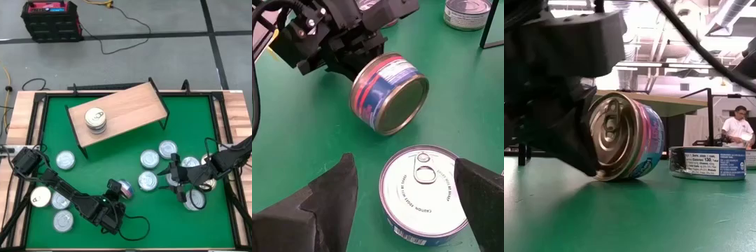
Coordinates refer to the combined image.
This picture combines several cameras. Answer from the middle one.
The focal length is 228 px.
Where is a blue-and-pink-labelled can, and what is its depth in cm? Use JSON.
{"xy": [388, 94], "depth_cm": 20.9}
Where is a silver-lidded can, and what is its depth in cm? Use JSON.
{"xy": [423, 185], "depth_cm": 20.4}
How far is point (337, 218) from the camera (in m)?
0.076
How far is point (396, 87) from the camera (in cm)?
20.9
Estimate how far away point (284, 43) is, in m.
0.212
